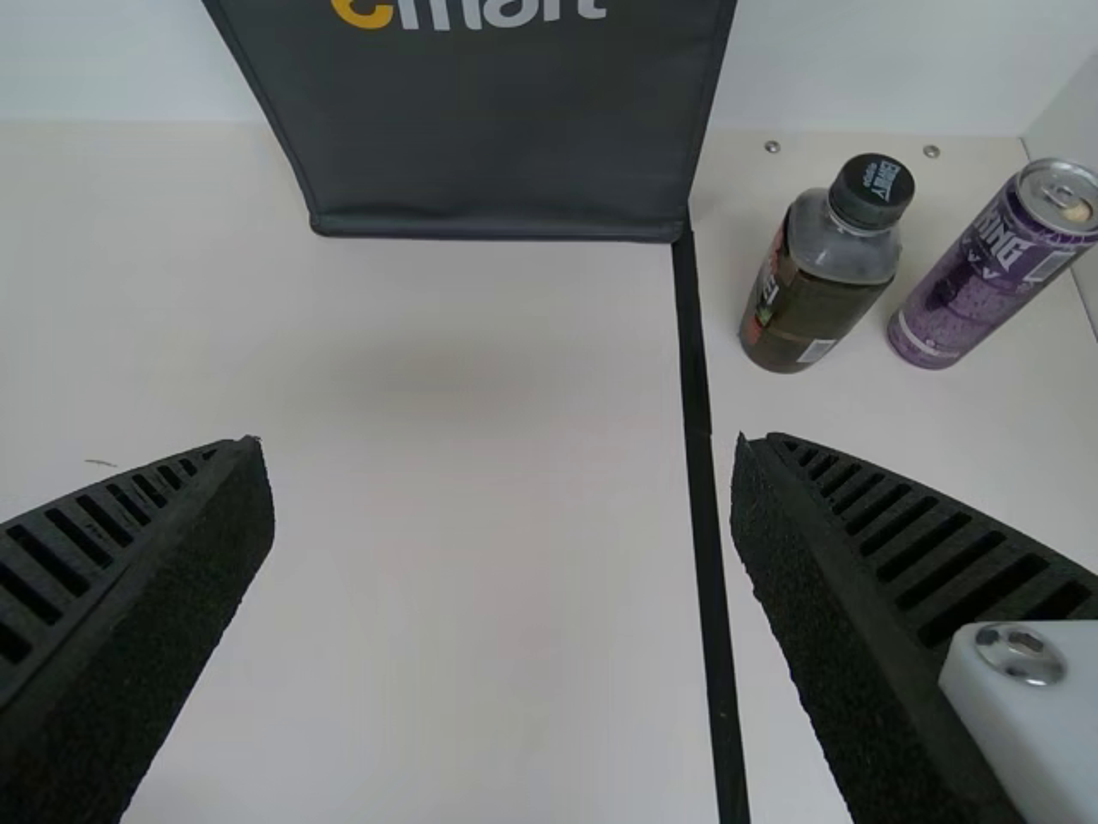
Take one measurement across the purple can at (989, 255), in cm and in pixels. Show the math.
True size ≈ 5.8 cm
Opposite edges: (966, 228), (1028, 301)
Size in pixels = sqrt((1028 - 966)^2 + (301 - 228)^2) = 96 px
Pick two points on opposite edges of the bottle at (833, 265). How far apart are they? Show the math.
True size ≈ 6.9 cm
Opposite edges: (774, 238), (883, 288)
Size in pixels = sqrt((883 - 774)^2 + (288 - 238)^2) = 120 px
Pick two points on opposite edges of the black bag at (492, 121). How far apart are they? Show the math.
True size ≈ 29.3 cm
Opposite edges: (270, 121), (705, 121)
Size in pixels = 705 - 270 = 435 px
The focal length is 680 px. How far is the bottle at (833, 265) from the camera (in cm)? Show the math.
Distance from the camera = focal length * true size / size in pixels = 680 * 6.9 / 120 = 39.1 cm
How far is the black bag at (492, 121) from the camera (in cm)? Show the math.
Distance from the camera = focal length * true size / size in pixels = 680 * 29.3 / 435 = 45.8 cm
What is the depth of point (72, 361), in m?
0.489
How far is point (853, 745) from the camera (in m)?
0.072
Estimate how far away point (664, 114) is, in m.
0.440
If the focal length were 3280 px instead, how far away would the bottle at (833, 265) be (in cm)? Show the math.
Distance from the camera = focal length * true size / size in pixels = 3280 * 6.9 / 120 = 188.6 cm
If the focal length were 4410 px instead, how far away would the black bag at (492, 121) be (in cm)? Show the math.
Distance from the camera = focal length * true size / size in pixels = 4410 * 29.3 / 435 = 297.0 cm
